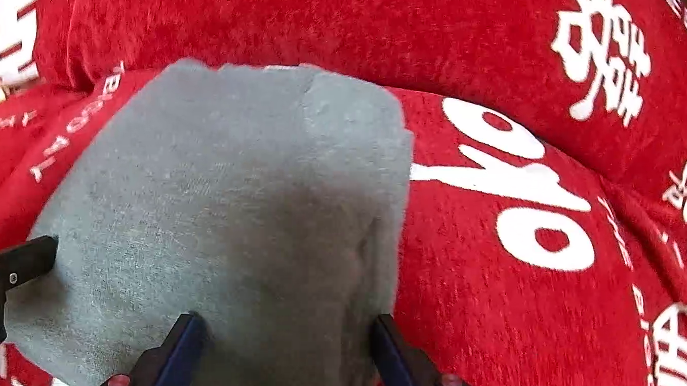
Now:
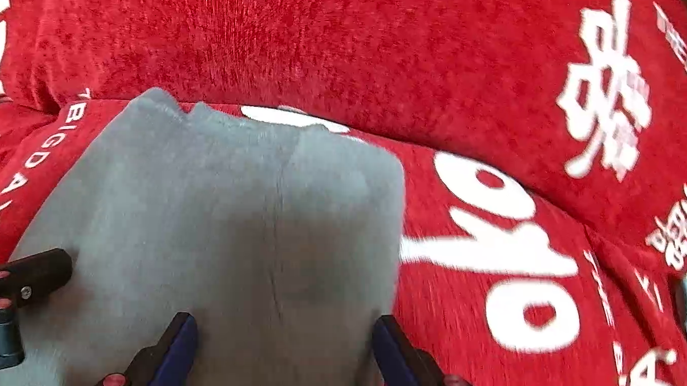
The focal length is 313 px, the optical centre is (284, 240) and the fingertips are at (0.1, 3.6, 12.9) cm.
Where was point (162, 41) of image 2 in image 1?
[190, 13]
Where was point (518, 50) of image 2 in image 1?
[506, 0]
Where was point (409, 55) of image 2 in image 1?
[408, 10]
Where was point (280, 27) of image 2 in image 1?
out of view
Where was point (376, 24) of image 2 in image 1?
out of view
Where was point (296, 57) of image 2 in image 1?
[310, 18]
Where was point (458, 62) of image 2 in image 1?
[452, 14]
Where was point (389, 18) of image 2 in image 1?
out of view
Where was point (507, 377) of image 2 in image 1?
[522, 287]
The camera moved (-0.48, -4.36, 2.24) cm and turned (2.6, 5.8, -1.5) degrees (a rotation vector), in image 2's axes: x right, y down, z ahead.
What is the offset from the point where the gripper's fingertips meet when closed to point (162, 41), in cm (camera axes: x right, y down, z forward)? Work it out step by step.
Same point in image 1: (190, 13)
Lens distortion: too large to triangulate
Depth by eye ≈ 21.6 cm
Right of the camera ≈ -10.6 cm
Down from the camera ≈ -17.3 cm
Offset = (right, down, depth) - fingertips = (-10.6, -17.3, 21.6) - (0.1, 3.6, 12.9) = (-10.7, -20.9, 8.7) cm
Between the fingers? no
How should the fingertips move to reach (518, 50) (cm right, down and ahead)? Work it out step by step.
Same point in image 1: (506, 0)
Lens distortion: too large to triangulate
Depth by eye ≈ 15.3 cm
Right of the camera ≈ 17.8 cm
Down from the camera ≈ -14.5 cm
Offset = (right, down, depth) - fingertips = (17.8, -14.5, 15.3) - (0.1, 3.6, 12.9) = (17.7, -18.1, 2.4) cm
Between the fingers? no
